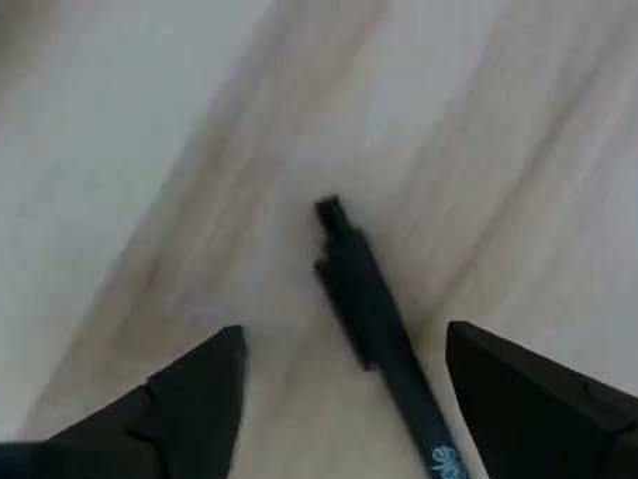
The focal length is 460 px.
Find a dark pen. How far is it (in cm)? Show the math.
Location: (371, 317)
Edge pixels: (365, 369), (411, 348)
Size in pixels = √((411 - 365)² + (369 - 348)²) = 51 px
Real size ≈ 1.2 cm
Distance = focal length · real size / size in pixels = 460 · 1.2 / 51 = 10.8 cm
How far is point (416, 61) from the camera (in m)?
0.106
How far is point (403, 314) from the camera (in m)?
0.114
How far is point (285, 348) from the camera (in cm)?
11.2
